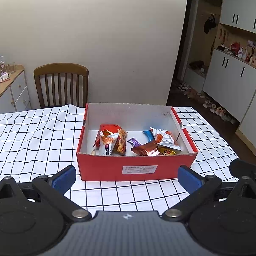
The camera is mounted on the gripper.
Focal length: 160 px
the wooden chair at (61, 82) distance to camera = 114 cm
the orange-red packet at (110, 127) distance to camera = 48 cm
the red cardboard box at (137, 169) distance to camera = 36 cm
the surface at (110, 101) distance to camera = 139 cm
the surface at (98, 122) distance to camera = 52 cm
